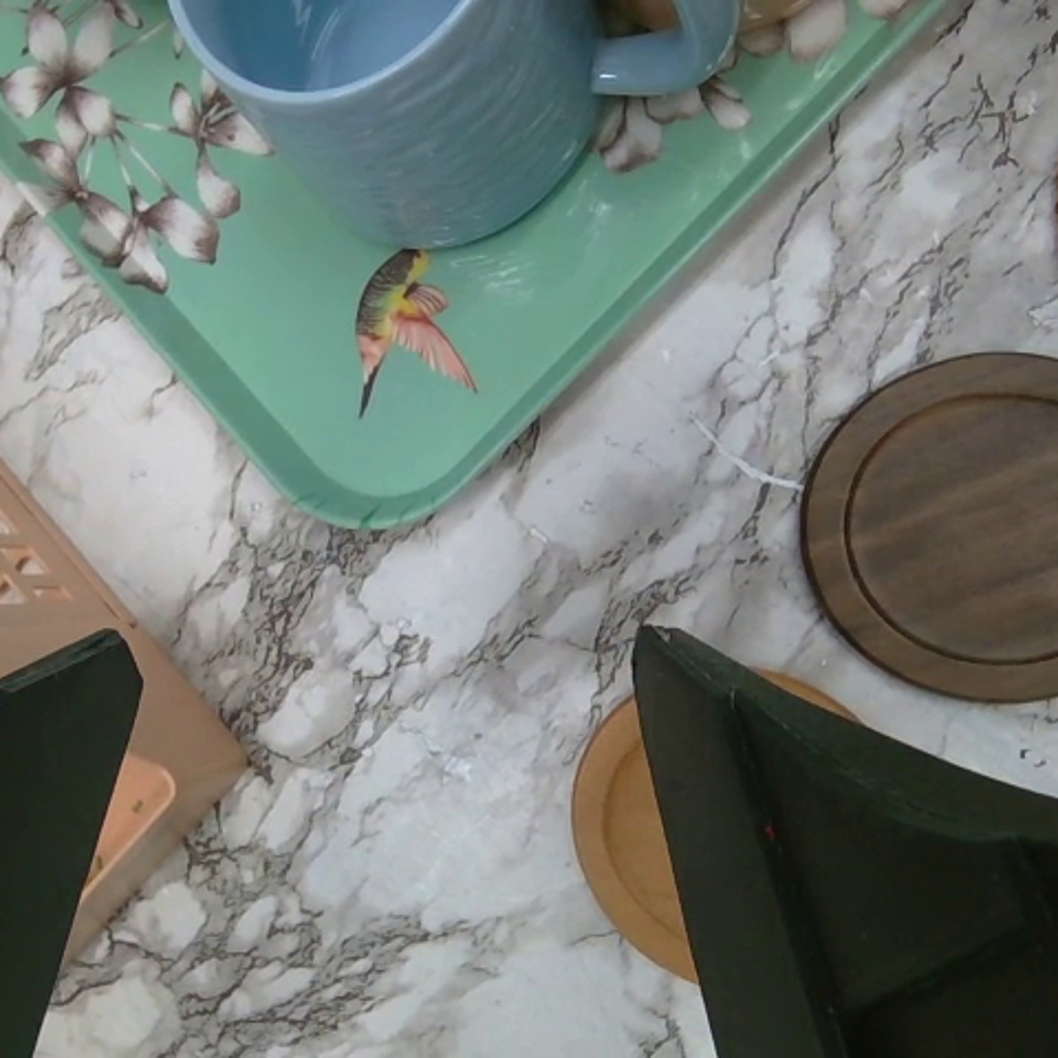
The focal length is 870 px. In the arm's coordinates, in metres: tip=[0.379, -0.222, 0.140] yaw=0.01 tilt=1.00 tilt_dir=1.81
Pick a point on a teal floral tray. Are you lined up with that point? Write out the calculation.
Teal floral tray: at (87, 98)
Going straight down, the gripper lands at: (535, 632)
Gap right in the image ≈ -0.165 m
Gap up in the image ≈ 0.201 m
Image right, in the arm's axes = (cos(yaw), sin(yaw)) = (cos(0.01), sin(0.01)) = (1.000, 0.010)
Image up, in the arm's axes = (-sin(yaw), cos(yaw)) = (-0.010, 1.000)
Move = gap right × image right + gap up × image up = -0.165 × (1.000, 0.010) + 0.201 × (-0.010, 1.000) = (-0.167, 0.199) m
New position = tip + move = (0.379, -0.222) + (-0.167, 0.199) = (0.212, -0.023) m
Length of the move = √((-0.167)² + 0.199²) = 0.260 m
Lined up (within 0.02 m)? 0.260 ≥ 0.02, so no
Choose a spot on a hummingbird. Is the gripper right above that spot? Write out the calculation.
Hummingbird: at (400, 307)
Going straight down, the gripper lands at: (535, 632)
Gap right in the image ≈ -0.041 m
Gap up in the image ≈ 0.104 m
Image right, in the arm's axes = (cos(yaw), sin(yaw)) = (cos(0.01), sin(0.01)) = (1.000, 0.010)
Image up, in the arm's axes = (-sin(yaw), cos(yaw)) = (-0.010, 1.000)
Move = gap right × image right + gap up × image up = -0.041 × (1.000, 0.010) + 0.104 × (-0.010, 1.000) = (-0.042, 0.104) m
New position = tip + move = (0.379, -0.222) + (-0.042, 0.104) = (0.337, -0.118) m
Length of the move = √((-0.042)² + 0.104²) = 0.112 m
Lined up (within 0.02 m)? 0.112 ≥ 0.02, so no
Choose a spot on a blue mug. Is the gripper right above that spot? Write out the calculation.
Blue mug: at (433, 120)
Going straight down, the gripper lands at: (535, 632)
Gap right in the image ≈ -0.007 m
Gap up in the image ≈ 0.124 m
Image right, in the arm's axes = (cos(yaw), sin(yaw)) = (cos(0.01), sin(0.01)) = (1.000, 0.010)
Image up, in the arm's axes = (-sin(yaw), cos(yaw)) = (-0.010, 1.000)
Move = gap right × image right + gap up × image up = -0.007 × (1.000, 0.010) + 0.124 × (-0.010, 1.000) = (-0.008, 0.124) m
New position = tip + move = (0.379, -0.222) + (-0.008, 0.124) = (0.371, -0.098) m
Length of the move = √((-0.008)² + 0.124²) = 0.124 m
Lined up (within 0.02 m)? 0.124 ≥ 0.02, so no
